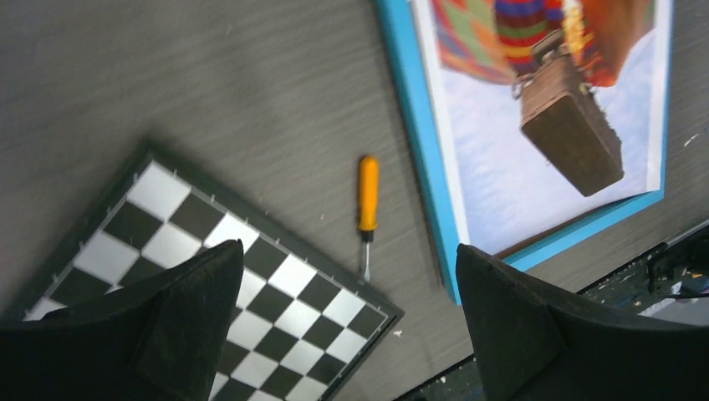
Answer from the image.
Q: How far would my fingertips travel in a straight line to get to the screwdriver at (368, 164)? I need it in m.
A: 0.213 m
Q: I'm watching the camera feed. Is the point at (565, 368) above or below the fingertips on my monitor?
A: below
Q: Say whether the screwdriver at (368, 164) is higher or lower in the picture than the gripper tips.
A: higher
